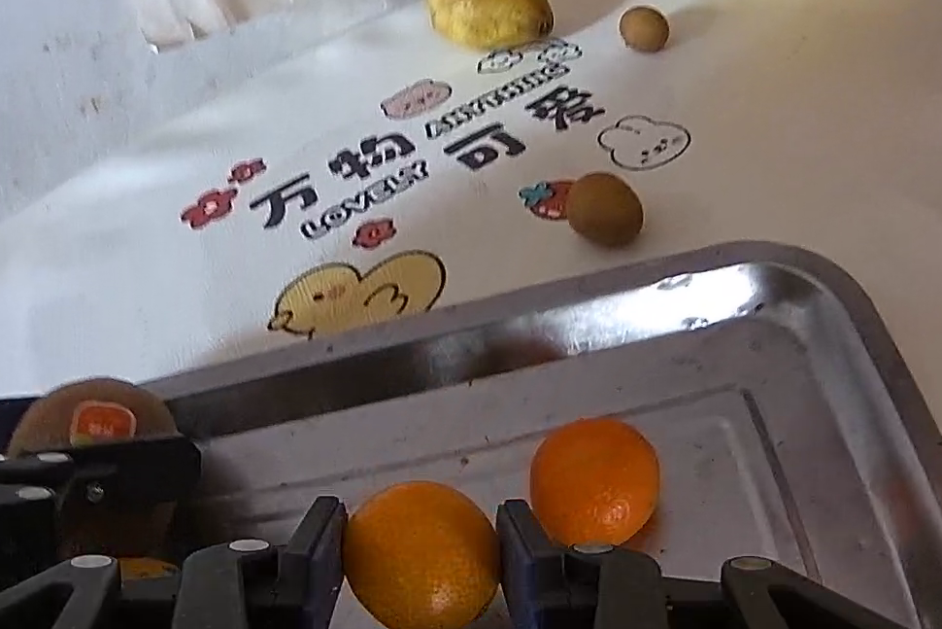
(1) If the orange at x=420, y=548 and the yellow fruit at x=486, y=4 were each laid flat in a case, which would need the longer case, the yellow fruit at x=486, y=4 or the orange at x=420, y=548?
Solution: The yellow fruit.
(2) If a sorter got both items wrong, which would it have put in the 'large' bin: the yellow fruit at x=486, y=4 or the orange at x=420, y=548?
Solution: The orange.
(3) If the camera may only move in a straight line, which of the yellow fruit at x=486, y=4 or the orange at x=420, y=548 is the longer trip to bump?
Solution: The yellow fruit.
(4) With image rows numbered from the top starting at zero, is the row number of the yellow fruit at x=486, y=4 smaller than that of the orange at x=420, y=548?
Solution: Yes.
